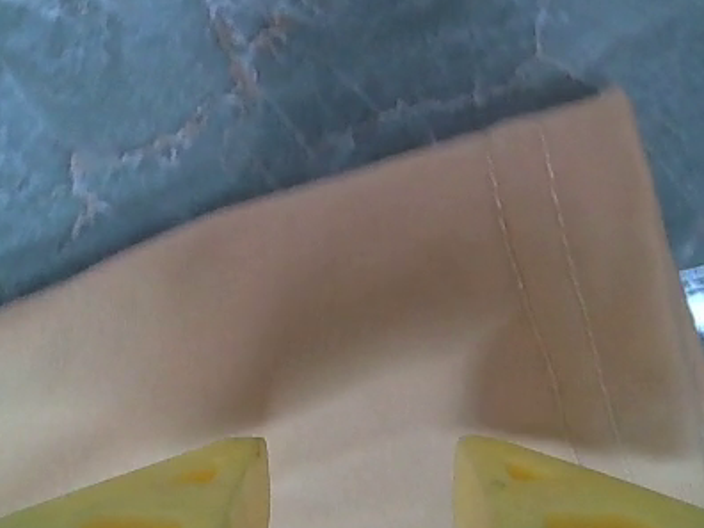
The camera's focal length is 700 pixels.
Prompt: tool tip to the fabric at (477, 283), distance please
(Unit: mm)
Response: 30 mm

